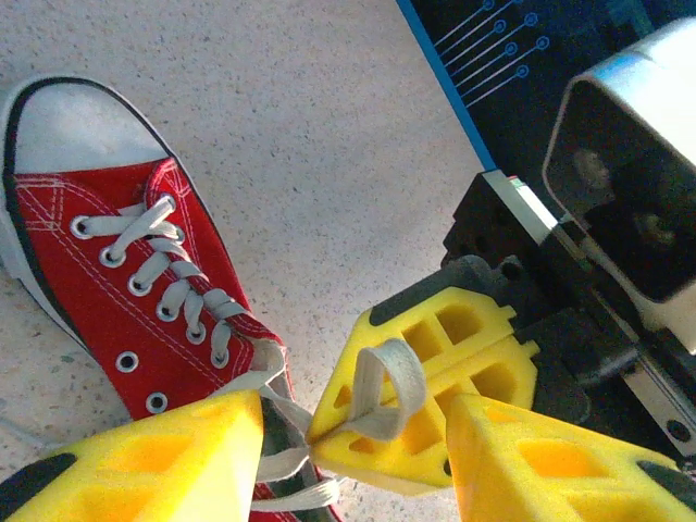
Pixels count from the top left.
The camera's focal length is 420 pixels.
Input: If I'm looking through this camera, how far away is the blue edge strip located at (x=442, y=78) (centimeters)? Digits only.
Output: 65.1
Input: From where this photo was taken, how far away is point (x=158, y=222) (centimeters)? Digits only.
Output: 18.9
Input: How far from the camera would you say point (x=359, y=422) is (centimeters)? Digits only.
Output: 10.9
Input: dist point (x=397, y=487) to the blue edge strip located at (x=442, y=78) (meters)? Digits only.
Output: 0.652
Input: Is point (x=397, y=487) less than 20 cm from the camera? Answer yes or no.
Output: yes
